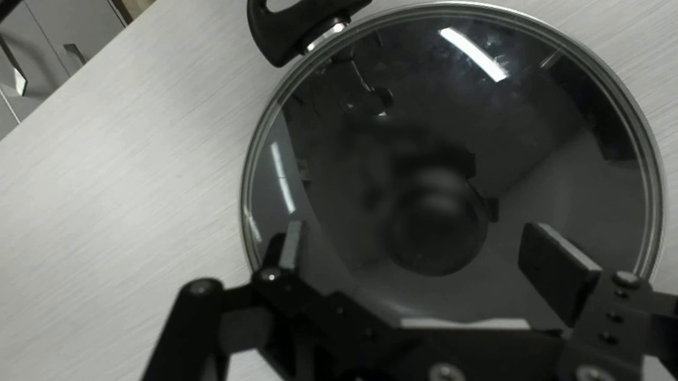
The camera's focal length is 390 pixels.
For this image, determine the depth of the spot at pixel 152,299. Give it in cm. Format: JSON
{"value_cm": 43.5}
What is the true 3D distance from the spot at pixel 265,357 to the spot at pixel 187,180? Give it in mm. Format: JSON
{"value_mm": 327}
